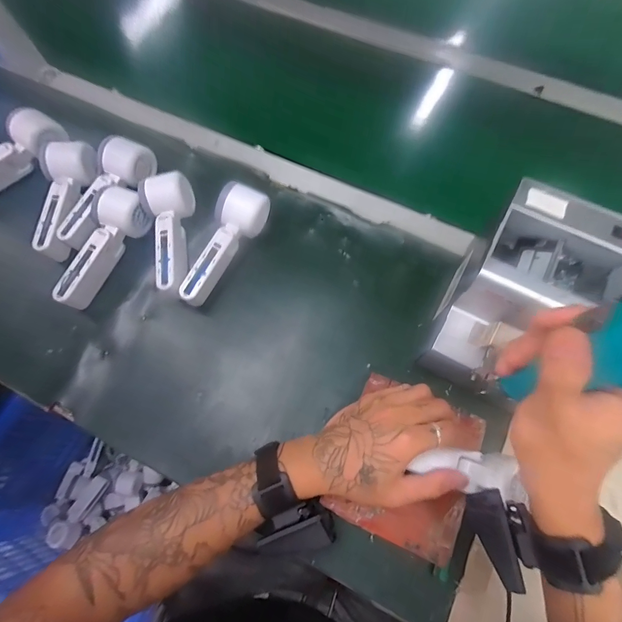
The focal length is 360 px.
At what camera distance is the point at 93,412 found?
41.0cm

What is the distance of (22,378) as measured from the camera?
17.90 inches

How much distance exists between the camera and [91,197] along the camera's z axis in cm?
45.3

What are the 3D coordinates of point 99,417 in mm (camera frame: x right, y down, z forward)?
(-236, 119, 408)

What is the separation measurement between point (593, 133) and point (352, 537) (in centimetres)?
63.3

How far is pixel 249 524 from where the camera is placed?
0.32 metres

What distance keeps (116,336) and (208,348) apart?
0.11 metres

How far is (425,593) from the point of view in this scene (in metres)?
0.34

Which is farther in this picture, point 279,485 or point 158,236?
point 158,236

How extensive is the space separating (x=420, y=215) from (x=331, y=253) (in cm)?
14.7

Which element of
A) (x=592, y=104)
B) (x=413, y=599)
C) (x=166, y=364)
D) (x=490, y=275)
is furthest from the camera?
(x=592, y=104)

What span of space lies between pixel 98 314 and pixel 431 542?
1.493 ft

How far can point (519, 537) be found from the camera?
0.844 ft

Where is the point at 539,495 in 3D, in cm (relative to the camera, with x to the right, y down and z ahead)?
(15.6, 12.6, 23.7)

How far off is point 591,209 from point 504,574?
0.32 m

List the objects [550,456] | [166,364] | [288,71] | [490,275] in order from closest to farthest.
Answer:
[550,456] < [490,275] < [166,364] < [288,71]

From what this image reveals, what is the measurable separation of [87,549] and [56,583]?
2.7cm

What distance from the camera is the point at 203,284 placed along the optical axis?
43.6 centimetres

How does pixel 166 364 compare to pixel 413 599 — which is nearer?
pixel 413 599

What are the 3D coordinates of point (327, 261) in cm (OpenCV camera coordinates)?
(2.2, -6.5, 47.5)

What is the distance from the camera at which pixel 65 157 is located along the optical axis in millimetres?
468

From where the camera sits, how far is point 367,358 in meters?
0.43

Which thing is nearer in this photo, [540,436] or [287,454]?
[540,436]
